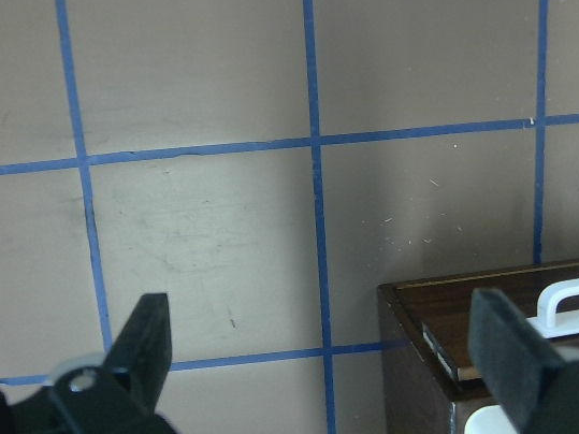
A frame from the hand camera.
Question: What distance along the pointing axis separates the jaws from the white handle at x=550, y=323 (centimetres)?
Answer: 22.1 centimeters

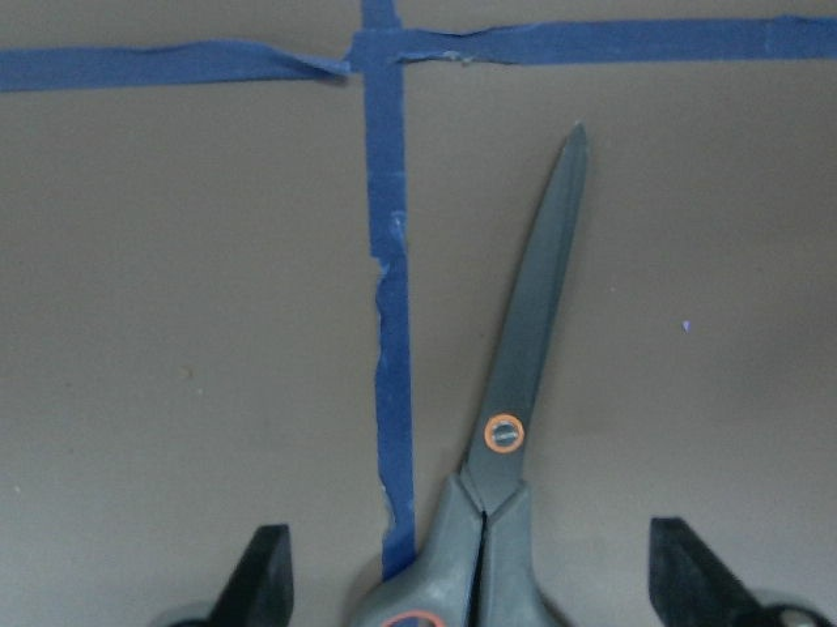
Question: What distance along the pointing axis separates the jaws from the scissors at x=472, y=578 (centimetres)?
Answer: 0.8 centimeters

